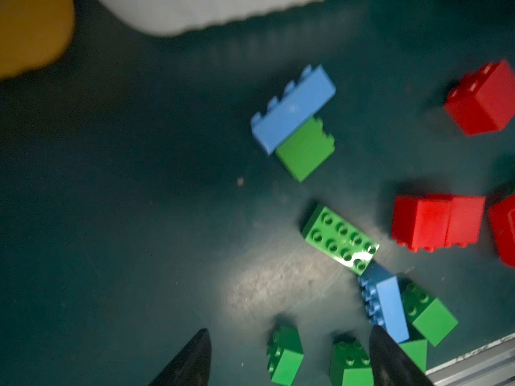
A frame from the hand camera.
Moving the small green brick at (431, 318) toward the small green lego at (285, 353): is that a move to the left or to the right in this view?
=> left
Does the small green brick at (431, 318) measure narrower than 50 millimeters?
=> yes
